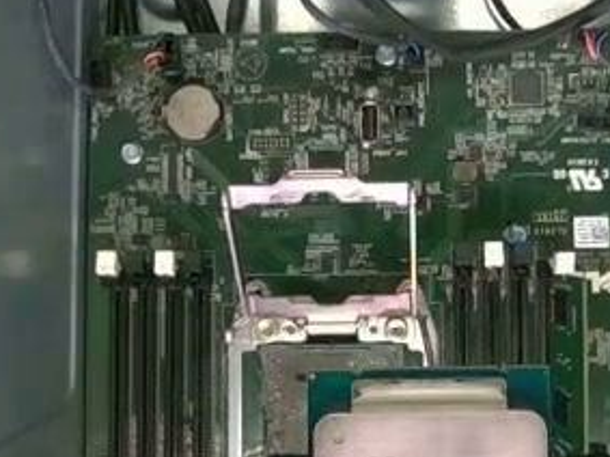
<question>Work out how far the green motherboard at [561, 149] is from the camera's viewpoint.
(A) 2.5 inches
(B) 5.5 inches
(C) 12.0 inches
(D) 26.1 inches</question>
<answer>(C)</answer>
<question>How far is the green motherboard at [561, 149] located from the surface at [61, 408]?
(A) 7.8 inches
(B) 22.2 inches
(C) 13.2 inches
(D) 37.4 inches</question>
<answer>(A)</answer>
<question>How far does the surface at [580, 326] lie from the point of view of this shot?
(A) 11.7 inches
(B) 5.5 inches</question>
<answer>(A)</answer>
<question>How far does the surface at [462, 292] lie from the point of view of this shot?
(A) 8.2 inches
(B) 17.7 inches
(C) 26.0 inches
(D) 12.0 inches</question>
<answer>(D)</answer>
